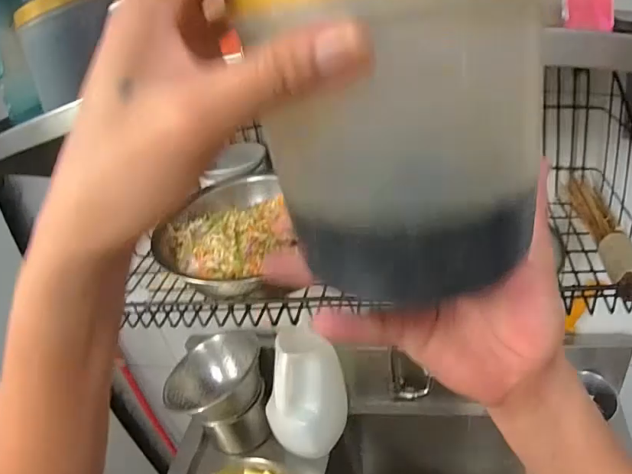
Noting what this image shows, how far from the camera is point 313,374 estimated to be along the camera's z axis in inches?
31.71

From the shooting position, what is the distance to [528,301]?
24.1 centimetres

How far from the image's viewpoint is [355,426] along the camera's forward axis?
1009 mm

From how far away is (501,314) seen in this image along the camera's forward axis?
0.807 feet

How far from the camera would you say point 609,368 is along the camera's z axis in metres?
0.78
